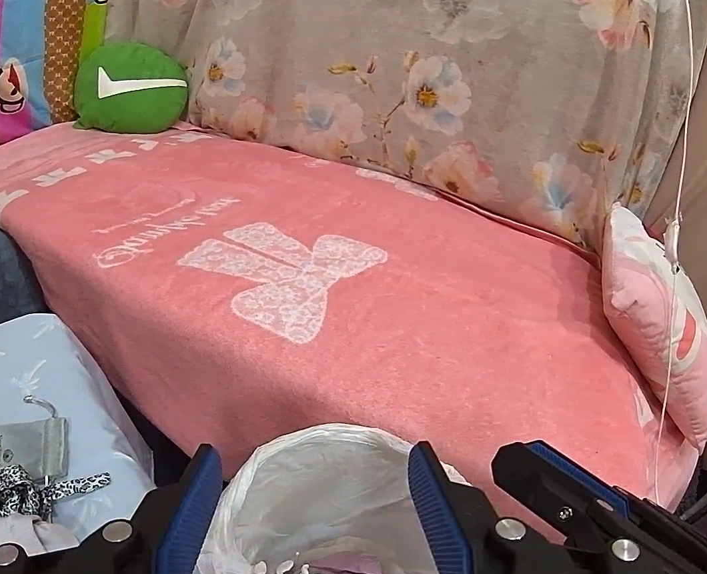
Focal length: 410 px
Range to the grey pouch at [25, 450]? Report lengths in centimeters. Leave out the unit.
26.6

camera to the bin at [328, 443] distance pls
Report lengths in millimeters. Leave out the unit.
372

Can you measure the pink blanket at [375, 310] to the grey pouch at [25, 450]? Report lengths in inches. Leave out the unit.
16.8

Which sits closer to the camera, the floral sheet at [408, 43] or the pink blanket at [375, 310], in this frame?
pink blanket

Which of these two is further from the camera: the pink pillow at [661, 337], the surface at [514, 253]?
surface at [514, 253]

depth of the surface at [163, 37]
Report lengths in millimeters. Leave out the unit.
977

